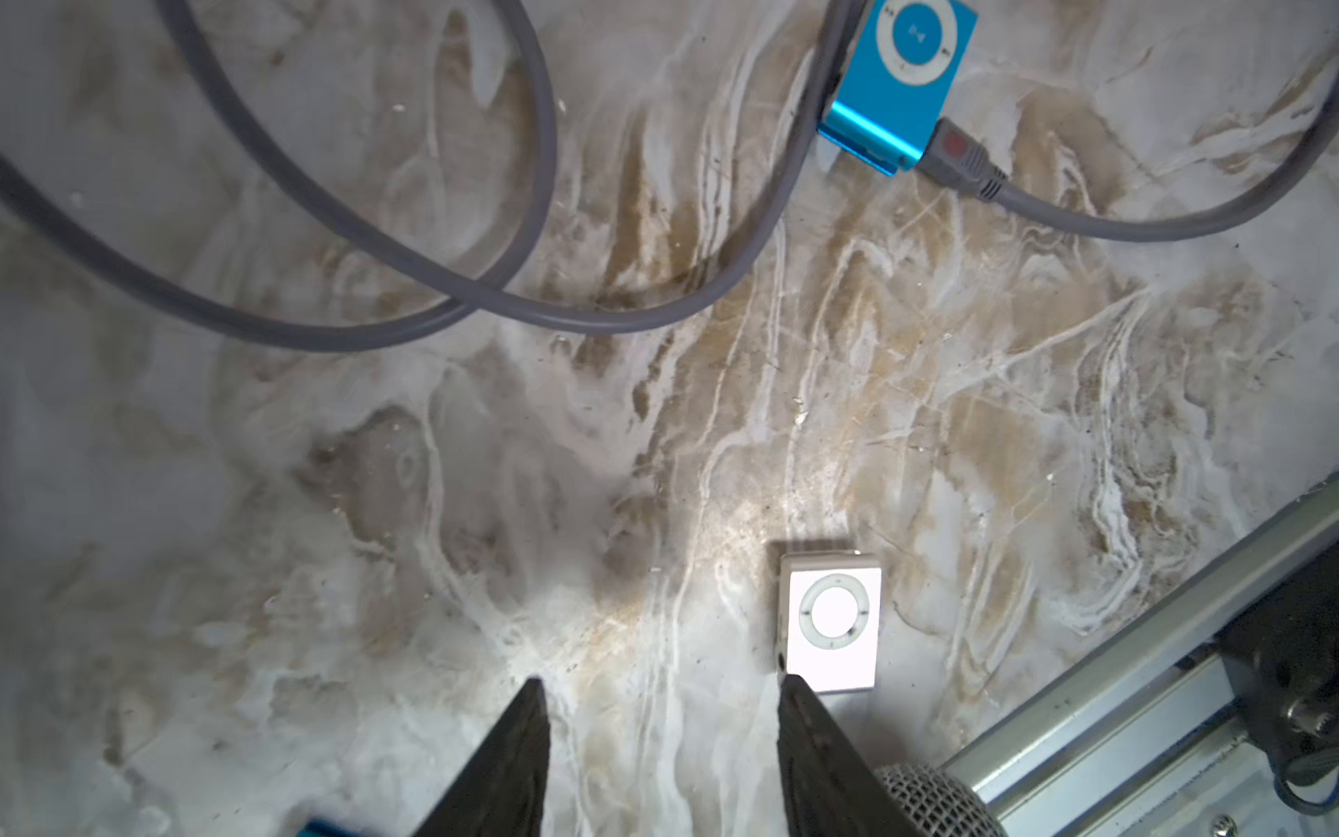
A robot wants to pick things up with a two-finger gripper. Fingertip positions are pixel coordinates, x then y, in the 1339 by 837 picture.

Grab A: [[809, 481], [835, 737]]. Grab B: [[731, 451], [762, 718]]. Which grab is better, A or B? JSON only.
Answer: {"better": "A", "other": "slips"}

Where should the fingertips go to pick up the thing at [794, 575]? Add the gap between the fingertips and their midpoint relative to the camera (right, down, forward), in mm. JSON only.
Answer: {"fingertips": [[740, 618], [896, 610]], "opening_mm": 52, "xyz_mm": [50, 52, 147]}

